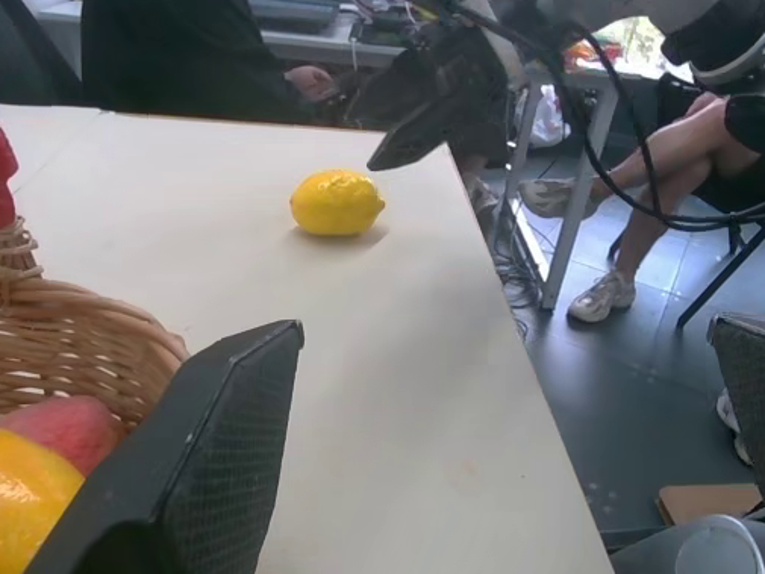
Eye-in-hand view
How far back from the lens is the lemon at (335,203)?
46.7cm
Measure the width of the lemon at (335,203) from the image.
7.4cm
